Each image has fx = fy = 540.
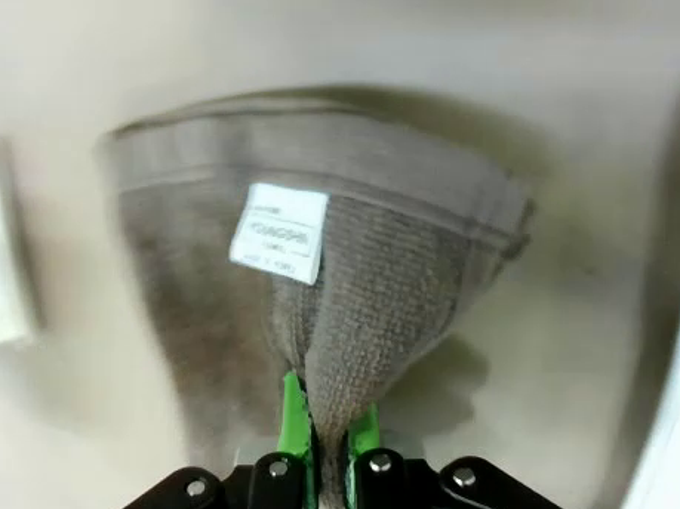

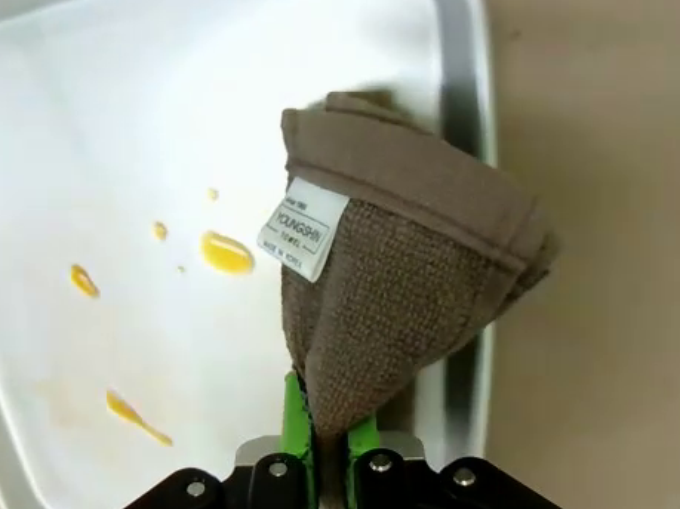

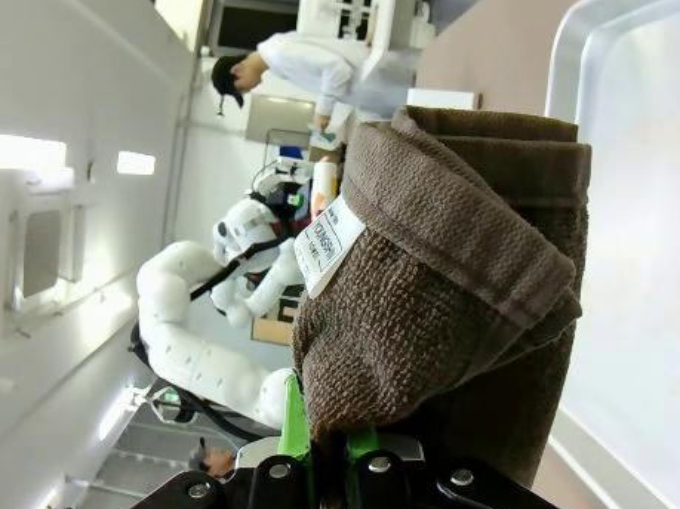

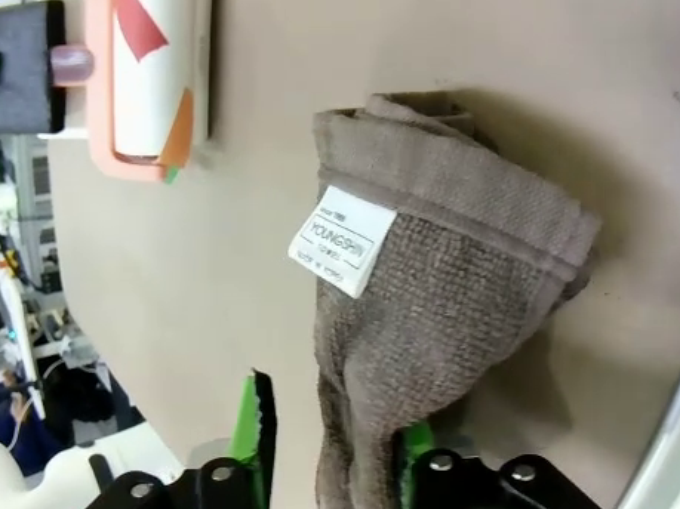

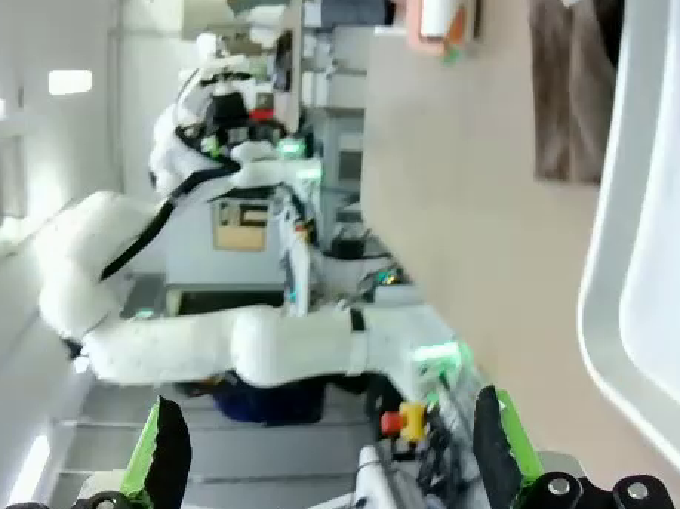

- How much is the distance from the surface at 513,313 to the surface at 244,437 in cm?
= 391.7
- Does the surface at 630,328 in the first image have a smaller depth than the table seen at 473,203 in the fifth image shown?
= Yes.
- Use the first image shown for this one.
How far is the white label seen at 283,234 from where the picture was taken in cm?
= 13.4
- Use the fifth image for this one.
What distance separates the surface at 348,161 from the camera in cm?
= 235.2
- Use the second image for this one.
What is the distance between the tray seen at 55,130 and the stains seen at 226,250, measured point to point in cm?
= 10.3
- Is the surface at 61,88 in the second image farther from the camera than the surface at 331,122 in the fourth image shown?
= Yes.
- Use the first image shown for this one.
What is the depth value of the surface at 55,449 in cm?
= 29.0
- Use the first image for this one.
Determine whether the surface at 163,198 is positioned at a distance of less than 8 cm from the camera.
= No.
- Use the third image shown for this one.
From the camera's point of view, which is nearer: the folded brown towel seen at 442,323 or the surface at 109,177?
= folded brown towel seen at 442,323
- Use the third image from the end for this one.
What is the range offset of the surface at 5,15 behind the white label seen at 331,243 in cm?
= 200.5
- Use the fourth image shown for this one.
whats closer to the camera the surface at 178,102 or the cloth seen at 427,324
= cloth seen at 427,324
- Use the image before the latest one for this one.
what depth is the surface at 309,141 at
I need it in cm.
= 24.9
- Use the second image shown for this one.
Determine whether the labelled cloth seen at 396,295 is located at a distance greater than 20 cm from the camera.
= No.
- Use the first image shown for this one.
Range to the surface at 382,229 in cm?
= 12.6
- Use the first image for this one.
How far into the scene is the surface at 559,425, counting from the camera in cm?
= 18.6
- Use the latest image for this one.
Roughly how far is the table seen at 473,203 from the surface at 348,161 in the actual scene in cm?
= 183.3
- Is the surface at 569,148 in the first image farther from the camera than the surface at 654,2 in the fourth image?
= Yes.
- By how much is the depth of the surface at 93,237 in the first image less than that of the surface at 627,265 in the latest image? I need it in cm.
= 8.5
